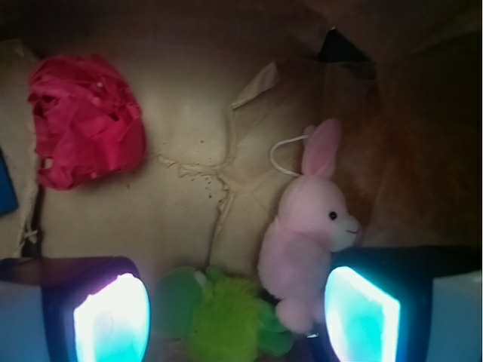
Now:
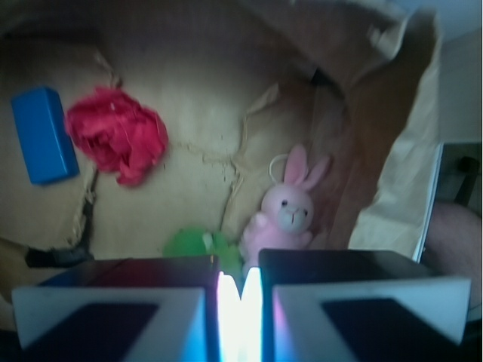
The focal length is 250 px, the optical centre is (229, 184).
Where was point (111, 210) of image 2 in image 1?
[65, 248]
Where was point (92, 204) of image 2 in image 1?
[37, 242]
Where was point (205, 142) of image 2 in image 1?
[180, 149]
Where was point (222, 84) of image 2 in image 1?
[196, 68]
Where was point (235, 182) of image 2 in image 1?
[224, 199]
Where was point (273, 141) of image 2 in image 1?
[272, 142]
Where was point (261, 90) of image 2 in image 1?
[251, 74]
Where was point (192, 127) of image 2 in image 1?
[160, 131]
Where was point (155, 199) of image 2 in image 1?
[120, 230]
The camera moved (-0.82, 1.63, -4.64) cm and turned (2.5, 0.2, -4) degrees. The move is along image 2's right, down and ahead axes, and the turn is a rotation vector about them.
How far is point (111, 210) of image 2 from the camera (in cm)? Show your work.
Match in image 1: (65, 248)
Lens distortion: too large to triangulate
Estimated depth ≈ 17.6 cm
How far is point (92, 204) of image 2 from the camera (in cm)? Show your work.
Match in image 1: (37, 242)
Lens distortion: too large to triangulate
Estimated depth ≈ 17.4 cm
